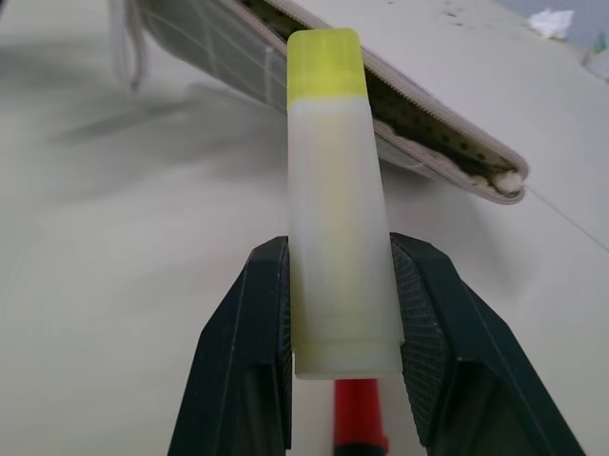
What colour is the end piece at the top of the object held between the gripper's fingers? The end piece is yellow.
What distance is point [570, 213] from the camera at? 10.0 in
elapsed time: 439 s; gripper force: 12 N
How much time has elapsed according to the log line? The elapsed time is 439 s.
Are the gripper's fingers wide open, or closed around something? Closed around something
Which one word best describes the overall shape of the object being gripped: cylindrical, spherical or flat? Cylindrical
Distance of the red marker near [357, 417] from the lens? 5.1 in
